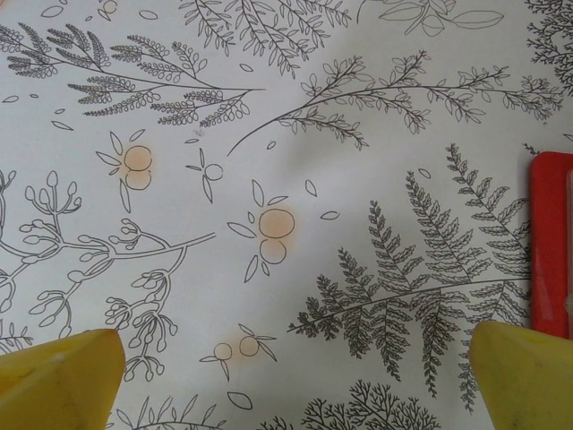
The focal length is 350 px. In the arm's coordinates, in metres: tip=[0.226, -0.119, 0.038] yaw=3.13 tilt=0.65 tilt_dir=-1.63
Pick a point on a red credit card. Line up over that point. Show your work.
Red credit card: pixel (550, 166)
Going straight down, the gripper lands at: (293, 331)
Offset right in the image ≈ 0.094 m
Offset up in the image ≈ 0.056 m
Image right, in the arm's axes = (cos(yaw), sin(yaw)) = (cos(3.13), sin(3.13)) = (-1.000, 0.012)
Image up, in the arm's axes = (-sin(yaw), cos(yaw)) = (-0.012, -1.000)
Move = offset right × image right + offset up × image up = 0.094 × (-1.000, 0.012) + 0.056 × (-0.012, -1.000) = (-0.095, -0.055) m
Target = tip + move = (0.226, -0.119) + (-0.095, -0.055) = (0.131, -0.174) m
Length of the move = √((-0.095)² + (-0.055)²) = 0.110 m
Lined up before moving (within 0.02 m)? 0.110 ≥ 0.02, so no
